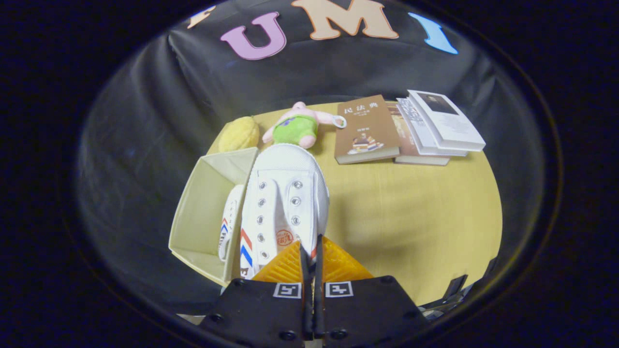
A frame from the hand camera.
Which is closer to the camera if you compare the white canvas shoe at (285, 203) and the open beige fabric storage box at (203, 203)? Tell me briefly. The white canvas shoe is closer to the camera.
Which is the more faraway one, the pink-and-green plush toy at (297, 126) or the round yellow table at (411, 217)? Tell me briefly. The pink-and-green plush toy sits farther back.
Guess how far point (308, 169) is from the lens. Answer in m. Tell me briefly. 0.145 m or so.
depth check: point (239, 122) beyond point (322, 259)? yes
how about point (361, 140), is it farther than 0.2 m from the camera yes
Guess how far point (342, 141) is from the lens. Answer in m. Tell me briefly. 0.421 m.
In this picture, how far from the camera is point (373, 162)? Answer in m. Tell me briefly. Close to 0.406 m.
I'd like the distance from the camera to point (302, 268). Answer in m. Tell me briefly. The depth is 0.093 m.
